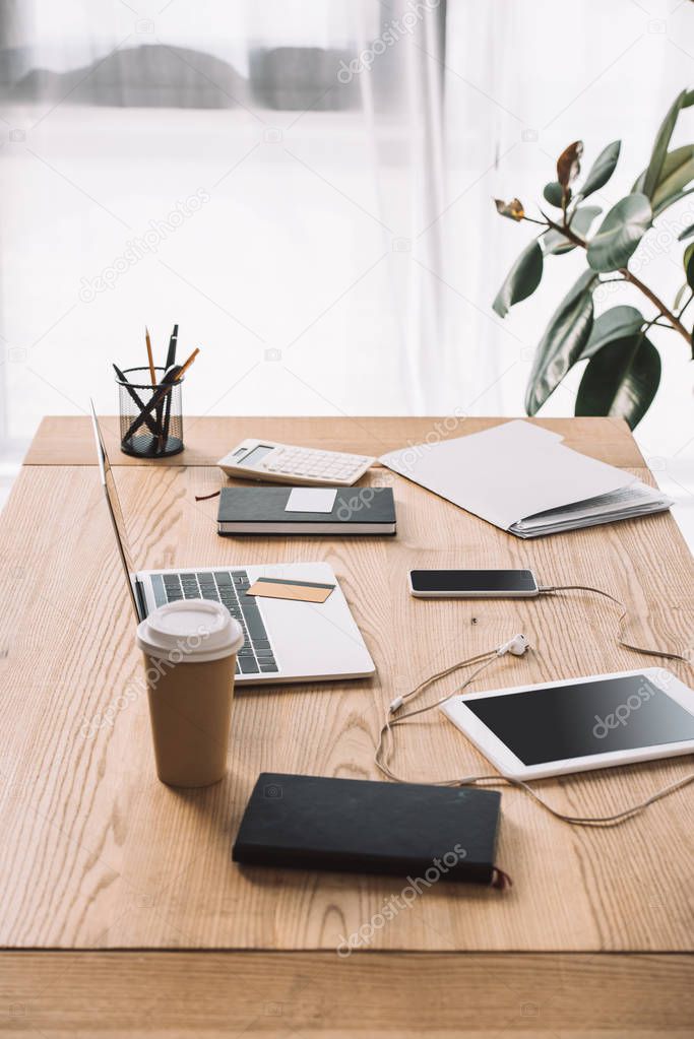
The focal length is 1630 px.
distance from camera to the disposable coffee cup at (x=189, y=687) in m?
Estimated at 1.34 m.
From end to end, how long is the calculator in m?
Looks like 0.18 m.
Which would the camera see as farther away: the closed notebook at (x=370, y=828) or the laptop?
I think the laptop.
